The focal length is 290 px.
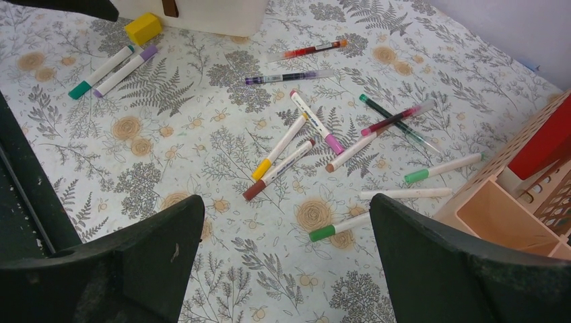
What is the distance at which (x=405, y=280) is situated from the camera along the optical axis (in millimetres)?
105

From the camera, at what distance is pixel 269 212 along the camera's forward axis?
36.7 cm

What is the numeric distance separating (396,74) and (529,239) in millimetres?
300

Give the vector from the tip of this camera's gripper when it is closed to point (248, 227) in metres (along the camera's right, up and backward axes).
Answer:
(-0.048, -0.059, -0.208)

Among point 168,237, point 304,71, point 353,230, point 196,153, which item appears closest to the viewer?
point 168,237

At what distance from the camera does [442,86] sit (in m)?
0.474

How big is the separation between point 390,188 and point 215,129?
0.255m

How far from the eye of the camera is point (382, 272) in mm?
340

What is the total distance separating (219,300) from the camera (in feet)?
1.050

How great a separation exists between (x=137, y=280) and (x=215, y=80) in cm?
41.5

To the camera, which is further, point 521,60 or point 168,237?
point 521,60

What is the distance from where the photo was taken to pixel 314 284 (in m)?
0.332

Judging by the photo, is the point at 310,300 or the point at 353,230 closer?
the point at 310,300

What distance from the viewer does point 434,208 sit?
37.9cm

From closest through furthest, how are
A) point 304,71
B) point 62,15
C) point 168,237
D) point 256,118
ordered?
point 168,237
point 256,118
point 304,71
point 62,15

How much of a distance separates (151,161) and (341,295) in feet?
0.967

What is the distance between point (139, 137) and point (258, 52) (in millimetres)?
233

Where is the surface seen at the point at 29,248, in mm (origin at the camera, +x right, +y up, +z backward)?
(-299, -97, -334)

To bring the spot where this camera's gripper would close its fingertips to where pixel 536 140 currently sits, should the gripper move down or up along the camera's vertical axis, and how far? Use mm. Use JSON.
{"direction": "up", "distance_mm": 41}

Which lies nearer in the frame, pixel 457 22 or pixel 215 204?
pixel 215 204

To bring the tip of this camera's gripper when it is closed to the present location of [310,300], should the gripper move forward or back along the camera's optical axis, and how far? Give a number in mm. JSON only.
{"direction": "forward", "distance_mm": 175}

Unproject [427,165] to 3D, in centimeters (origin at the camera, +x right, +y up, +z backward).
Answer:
(19.5, -0.1, -40.7)

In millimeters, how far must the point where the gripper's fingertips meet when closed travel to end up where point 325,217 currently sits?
229

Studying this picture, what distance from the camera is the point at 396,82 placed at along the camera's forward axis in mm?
473

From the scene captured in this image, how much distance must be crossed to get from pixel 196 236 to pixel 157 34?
1.568 ft

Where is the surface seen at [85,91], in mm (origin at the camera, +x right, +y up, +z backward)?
(-306, 111, -435)

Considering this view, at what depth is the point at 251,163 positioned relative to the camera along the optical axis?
39.6 cm
